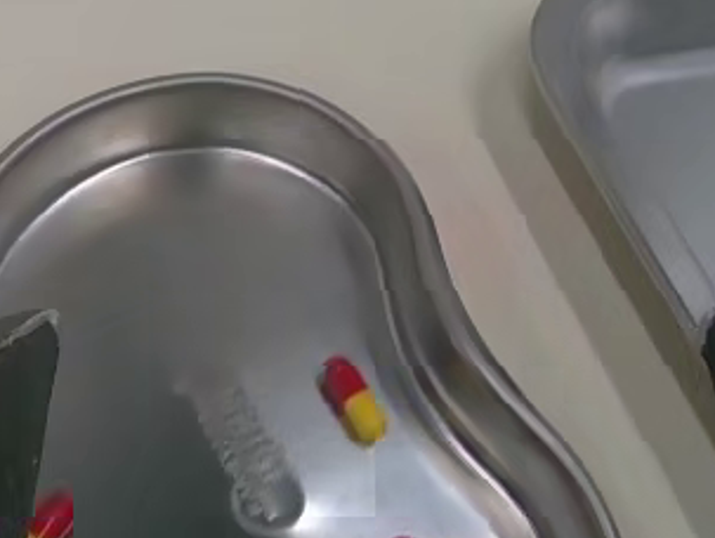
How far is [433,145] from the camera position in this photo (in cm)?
25.6

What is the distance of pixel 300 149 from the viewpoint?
0.769ft

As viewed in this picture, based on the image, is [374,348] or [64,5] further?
[64,5]

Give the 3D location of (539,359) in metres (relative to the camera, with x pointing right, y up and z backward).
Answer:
(0.043, -0.022, -0.224)

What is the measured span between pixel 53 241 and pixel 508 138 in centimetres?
12.7

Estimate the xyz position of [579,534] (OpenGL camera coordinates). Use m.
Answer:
(0.043, -0.051, -0.182)

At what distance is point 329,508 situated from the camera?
0.639ft

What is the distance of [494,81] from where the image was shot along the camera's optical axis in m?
0.274

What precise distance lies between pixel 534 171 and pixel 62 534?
153mm

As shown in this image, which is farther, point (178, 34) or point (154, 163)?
point (178, 34)

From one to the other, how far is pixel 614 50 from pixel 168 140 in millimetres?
133

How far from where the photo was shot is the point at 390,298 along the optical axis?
22.2cm

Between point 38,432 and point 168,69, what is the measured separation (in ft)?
0.591

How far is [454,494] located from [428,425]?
16 mm

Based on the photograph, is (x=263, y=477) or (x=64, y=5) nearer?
(x=263, y=477)

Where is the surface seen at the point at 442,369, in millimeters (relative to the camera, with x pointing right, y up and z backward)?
(18, -22, -205)

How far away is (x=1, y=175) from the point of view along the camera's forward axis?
0.665 ft

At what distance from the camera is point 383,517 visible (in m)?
0.195

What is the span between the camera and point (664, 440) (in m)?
0.216

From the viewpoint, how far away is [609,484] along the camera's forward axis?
209mm

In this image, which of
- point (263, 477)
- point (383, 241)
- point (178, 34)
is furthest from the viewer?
point (178, 34)

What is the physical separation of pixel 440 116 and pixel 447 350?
85mm

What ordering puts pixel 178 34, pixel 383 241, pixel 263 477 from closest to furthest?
pixel 263 477 < pixel 383 241 < pixel 178 34
